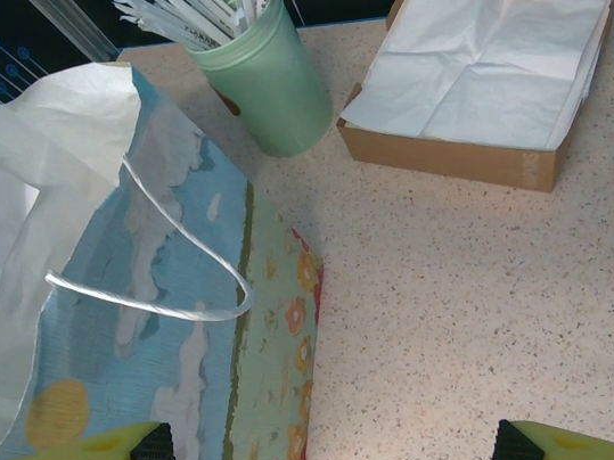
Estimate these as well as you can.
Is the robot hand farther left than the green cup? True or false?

false

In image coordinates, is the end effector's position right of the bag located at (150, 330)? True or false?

true

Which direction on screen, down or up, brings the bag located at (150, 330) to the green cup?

up

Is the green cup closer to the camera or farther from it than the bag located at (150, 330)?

farther

